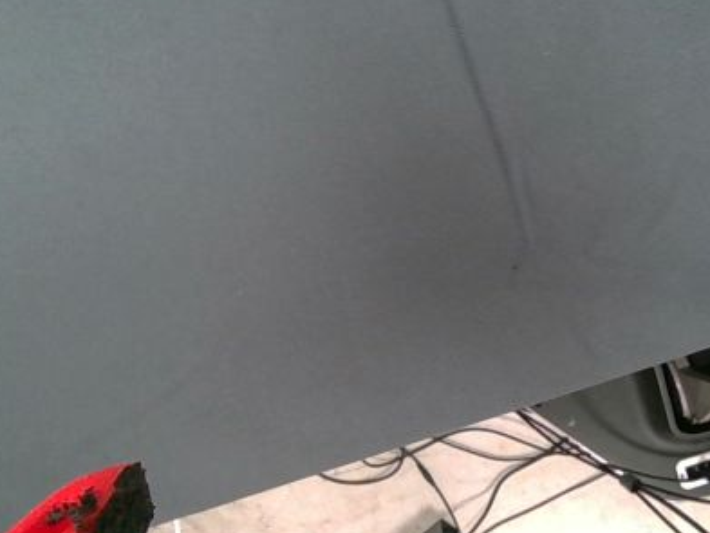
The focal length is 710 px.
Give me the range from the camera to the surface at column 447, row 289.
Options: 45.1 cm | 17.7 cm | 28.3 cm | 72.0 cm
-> 28.3 cm
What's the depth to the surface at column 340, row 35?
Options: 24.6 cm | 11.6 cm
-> 24.6 cm
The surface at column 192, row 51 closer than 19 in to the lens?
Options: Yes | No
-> Yes
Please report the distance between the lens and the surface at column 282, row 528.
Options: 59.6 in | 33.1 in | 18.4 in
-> 59.6 in
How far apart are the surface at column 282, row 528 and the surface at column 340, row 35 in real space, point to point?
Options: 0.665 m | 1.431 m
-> 1.431 m
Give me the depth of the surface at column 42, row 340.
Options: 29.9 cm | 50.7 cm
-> 29.9 cm
